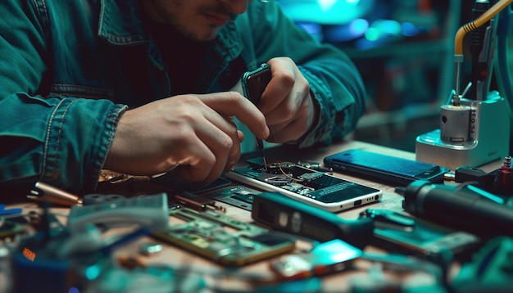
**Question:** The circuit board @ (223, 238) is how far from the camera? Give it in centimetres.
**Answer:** 70.6 centimetres

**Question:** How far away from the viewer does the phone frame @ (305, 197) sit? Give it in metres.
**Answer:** 0.806 metres

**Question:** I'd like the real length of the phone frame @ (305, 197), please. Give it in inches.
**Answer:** 5.1 inches

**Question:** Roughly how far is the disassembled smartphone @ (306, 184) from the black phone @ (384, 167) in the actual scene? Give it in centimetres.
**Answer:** 8.7 centimetres

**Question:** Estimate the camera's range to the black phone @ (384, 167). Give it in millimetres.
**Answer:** 899 millimetres

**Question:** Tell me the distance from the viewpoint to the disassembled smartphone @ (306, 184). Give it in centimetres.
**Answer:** 85.6 centimetres

